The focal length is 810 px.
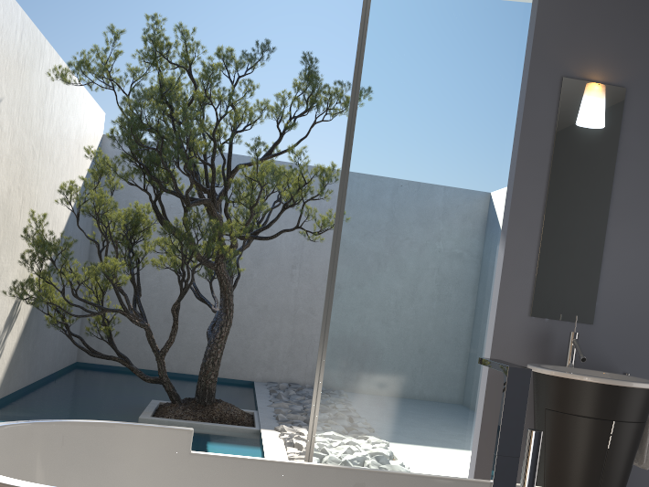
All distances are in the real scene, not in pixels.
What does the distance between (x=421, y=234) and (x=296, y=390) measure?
18.0 feet

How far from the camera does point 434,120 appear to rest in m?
4.37

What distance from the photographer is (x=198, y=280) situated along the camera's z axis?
10.00 metres

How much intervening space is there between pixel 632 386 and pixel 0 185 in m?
4.69

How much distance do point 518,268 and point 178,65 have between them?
11.3ft

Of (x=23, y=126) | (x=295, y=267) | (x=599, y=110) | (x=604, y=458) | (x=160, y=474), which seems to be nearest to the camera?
(x=160, y=474)

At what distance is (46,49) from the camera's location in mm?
7043

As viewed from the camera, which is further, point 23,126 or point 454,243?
point 23,126

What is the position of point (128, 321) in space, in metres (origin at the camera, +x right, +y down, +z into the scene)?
(-2.39, 0.95, 9.88)

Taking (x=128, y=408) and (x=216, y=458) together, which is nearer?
(x=216, y=458)

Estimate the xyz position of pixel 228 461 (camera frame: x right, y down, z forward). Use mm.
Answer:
(-307, 691, 2518)

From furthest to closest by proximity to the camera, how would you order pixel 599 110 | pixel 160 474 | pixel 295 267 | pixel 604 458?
pixel 295 267 > pixel 599 110 > pixel 604 458 > pixel 160 474

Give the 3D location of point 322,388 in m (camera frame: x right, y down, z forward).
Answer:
(-0.01, 0.77, 4.24)

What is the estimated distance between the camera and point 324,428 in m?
4.23

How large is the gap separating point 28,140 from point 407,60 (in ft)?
12.2

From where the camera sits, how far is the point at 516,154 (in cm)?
431

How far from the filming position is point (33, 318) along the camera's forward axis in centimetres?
748

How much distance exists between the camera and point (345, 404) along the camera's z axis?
425 cm

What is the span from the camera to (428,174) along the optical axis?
4.35 m

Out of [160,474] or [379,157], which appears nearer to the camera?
[160,474]

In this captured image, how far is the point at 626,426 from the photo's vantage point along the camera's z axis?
11.8 feet

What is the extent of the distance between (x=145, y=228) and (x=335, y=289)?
3707mm

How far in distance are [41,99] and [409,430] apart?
453 centimetres
